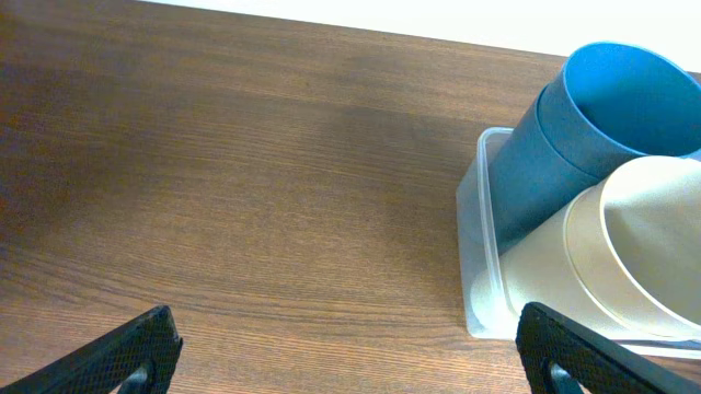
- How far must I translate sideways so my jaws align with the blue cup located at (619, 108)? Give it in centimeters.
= right: 20.2
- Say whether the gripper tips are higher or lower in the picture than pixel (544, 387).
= higher
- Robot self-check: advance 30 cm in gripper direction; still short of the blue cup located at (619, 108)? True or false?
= false
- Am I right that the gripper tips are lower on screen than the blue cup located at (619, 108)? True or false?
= true
